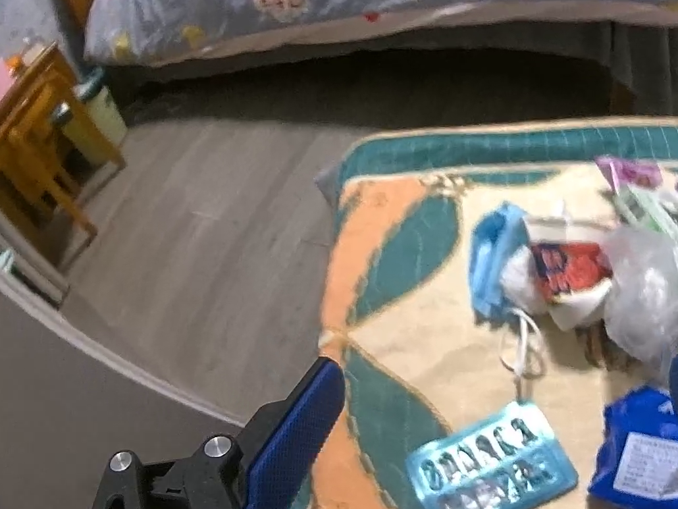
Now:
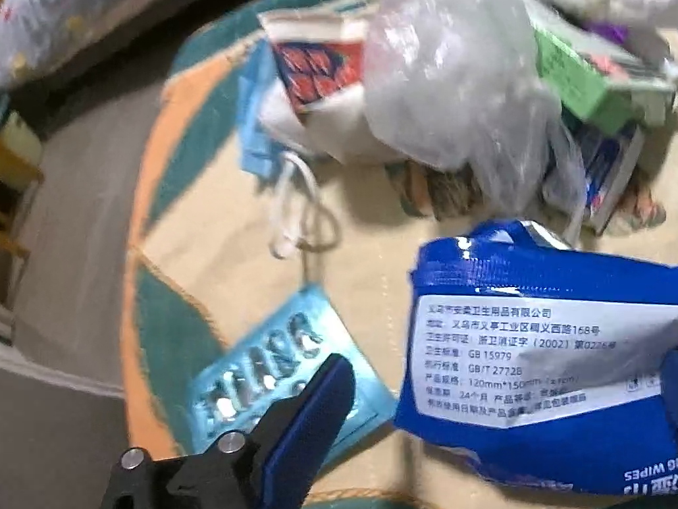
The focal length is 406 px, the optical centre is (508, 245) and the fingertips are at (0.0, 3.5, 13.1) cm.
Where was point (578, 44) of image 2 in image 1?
out of view
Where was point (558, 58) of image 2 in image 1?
out of view
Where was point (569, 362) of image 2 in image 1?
out of view
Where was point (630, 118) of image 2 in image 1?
out of view
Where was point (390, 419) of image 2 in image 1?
[573, 484]
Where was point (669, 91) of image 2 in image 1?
out of view
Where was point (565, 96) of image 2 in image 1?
out of view
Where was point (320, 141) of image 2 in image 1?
[557, 317]
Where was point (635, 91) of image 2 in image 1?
out of view
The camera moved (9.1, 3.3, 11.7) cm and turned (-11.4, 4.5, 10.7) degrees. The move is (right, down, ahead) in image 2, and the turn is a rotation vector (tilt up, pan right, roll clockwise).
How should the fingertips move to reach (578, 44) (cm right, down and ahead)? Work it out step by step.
Same point in image 1: out of view, so can't triangulate
Estimated depth ≈ 15.2 cm
Right of the camera ≈ 2.9 cm
Down from the camera ≈ -8.4 cm
Offset = (right, down, depth) - fingertips = (2.9, -8.4, 15.2) - (0.0, 3.5, 13.1) = (2.9, -11.9, 2.1) cm
Would closing now pinch that exact spot? no
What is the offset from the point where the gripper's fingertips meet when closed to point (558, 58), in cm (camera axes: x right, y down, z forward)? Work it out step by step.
Same point in image 1: out of view, so can't triangulate
Estimated depth ≈ 14.5 cm
Right of the camera ≈ 2.0 cm
Down from the camera ≈ -7.3 cm
Offset = (right, down, depth) - fingertips = (2.0, -7.3, 14.5) - (0.0, 3.5, 13.1) = (2.0, -10.8, 1.4) cm
Would closing now pinch that exact spot? no
